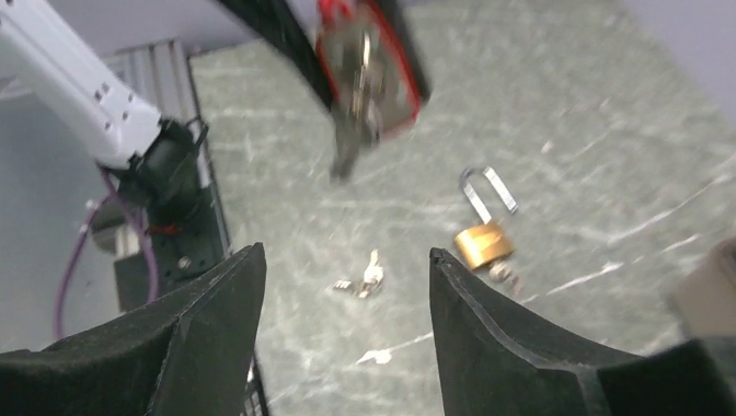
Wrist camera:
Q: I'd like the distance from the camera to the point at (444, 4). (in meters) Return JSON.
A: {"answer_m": 0.780}
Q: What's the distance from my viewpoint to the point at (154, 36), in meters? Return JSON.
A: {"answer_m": 0.713}
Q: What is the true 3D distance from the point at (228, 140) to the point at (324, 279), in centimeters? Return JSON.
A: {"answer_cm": 24.2}
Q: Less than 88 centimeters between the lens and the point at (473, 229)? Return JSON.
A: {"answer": true}
